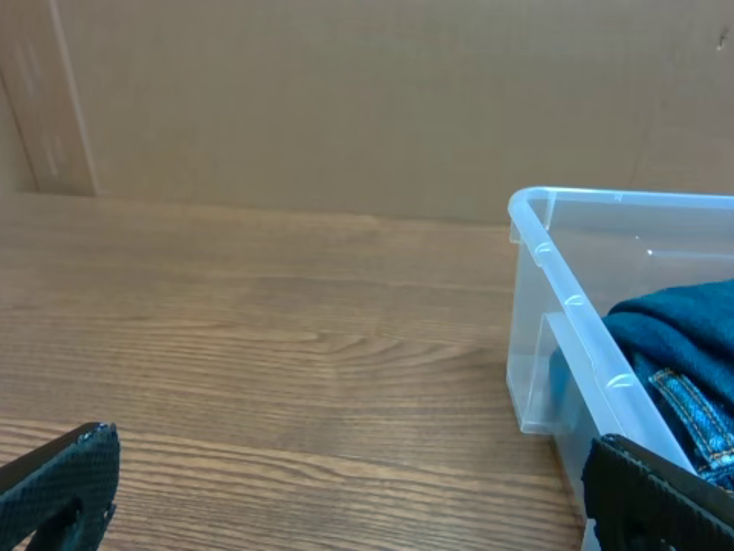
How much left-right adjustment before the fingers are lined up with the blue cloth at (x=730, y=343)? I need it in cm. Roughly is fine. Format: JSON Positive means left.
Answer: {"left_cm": -16}
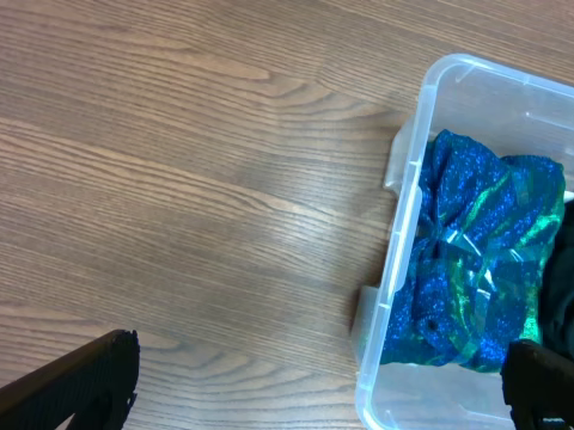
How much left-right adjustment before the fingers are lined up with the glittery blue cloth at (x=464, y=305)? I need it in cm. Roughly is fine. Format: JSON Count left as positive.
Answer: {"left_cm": -12}
